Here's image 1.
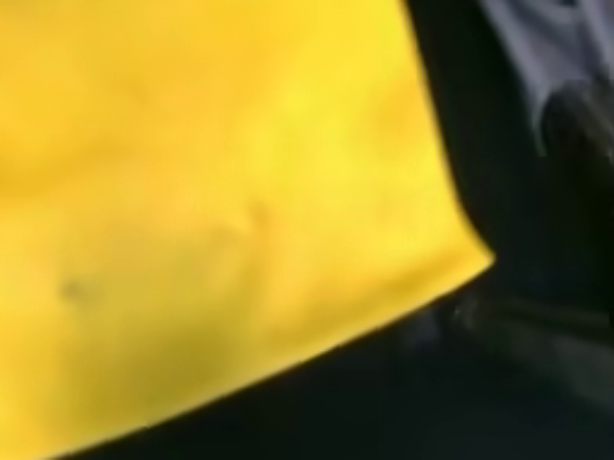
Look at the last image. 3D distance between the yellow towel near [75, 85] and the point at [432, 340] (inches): 8
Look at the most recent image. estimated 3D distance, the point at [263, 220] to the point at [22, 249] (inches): 4
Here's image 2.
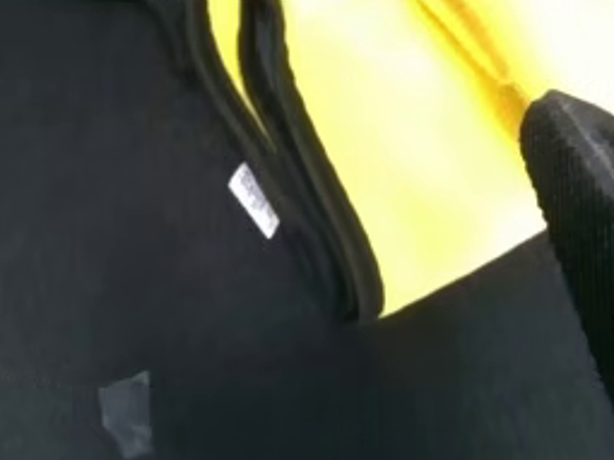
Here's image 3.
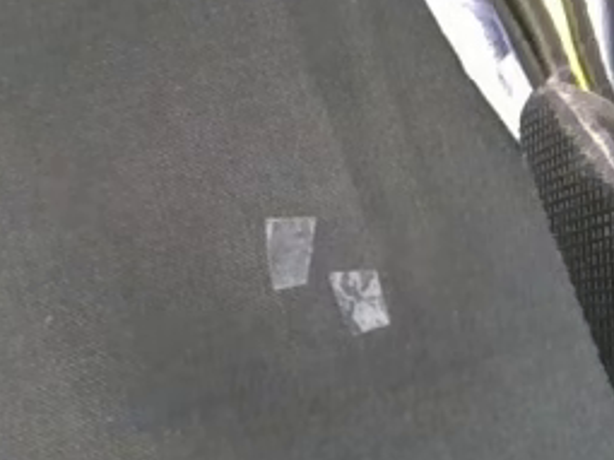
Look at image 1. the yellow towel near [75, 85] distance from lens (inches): 11
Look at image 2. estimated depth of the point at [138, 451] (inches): 10
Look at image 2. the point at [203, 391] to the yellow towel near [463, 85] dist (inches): 5
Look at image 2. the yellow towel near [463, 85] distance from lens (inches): 10
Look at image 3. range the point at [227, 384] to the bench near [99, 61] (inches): 5
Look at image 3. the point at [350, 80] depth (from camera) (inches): 13
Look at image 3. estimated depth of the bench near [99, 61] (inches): 11
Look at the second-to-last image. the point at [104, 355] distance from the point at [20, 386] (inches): 1
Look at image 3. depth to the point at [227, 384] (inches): 12
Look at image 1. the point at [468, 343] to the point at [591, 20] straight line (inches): 6
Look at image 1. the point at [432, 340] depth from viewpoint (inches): 15
